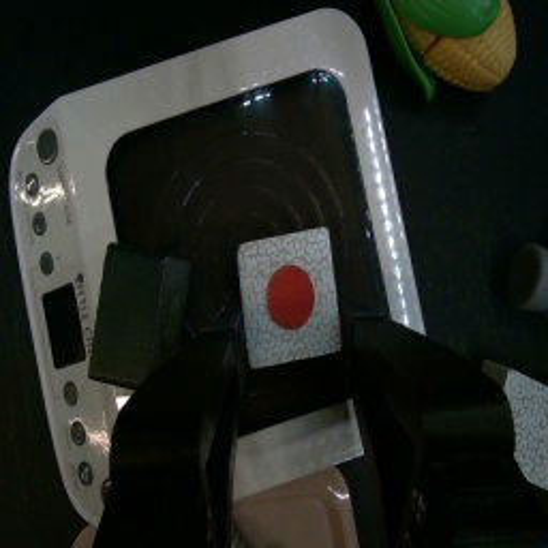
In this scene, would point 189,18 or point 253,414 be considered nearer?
point 253,414

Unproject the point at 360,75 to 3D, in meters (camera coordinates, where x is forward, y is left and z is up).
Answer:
(0.158, -0.040, 0.070)

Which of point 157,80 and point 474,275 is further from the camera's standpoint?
point 474,275

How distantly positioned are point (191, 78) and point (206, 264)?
2.55 inches

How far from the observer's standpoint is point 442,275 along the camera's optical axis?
17.8 cm

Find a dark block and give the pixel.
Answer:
[140,311]

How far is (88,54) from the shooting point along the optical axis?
171mm

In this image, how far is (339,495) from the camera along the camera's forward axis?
6.56 inches

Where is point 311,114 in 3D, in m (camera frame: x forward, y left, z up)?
(0.161, -0.017, 0.057)

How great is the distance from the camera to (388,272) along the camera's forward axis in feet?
0.511

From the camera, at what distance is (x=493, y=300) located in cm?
17.8

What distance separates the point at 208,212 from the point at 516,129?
170 mm

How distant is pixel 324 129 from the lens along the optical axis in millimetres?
161

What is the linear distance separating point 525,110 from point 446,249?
7.5cm

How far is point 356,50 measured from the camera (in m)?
0.158

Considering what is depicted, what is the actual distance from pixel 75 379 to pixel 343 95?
0.514 feet

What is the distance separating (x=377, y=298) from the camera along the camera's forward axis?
0.516 ft
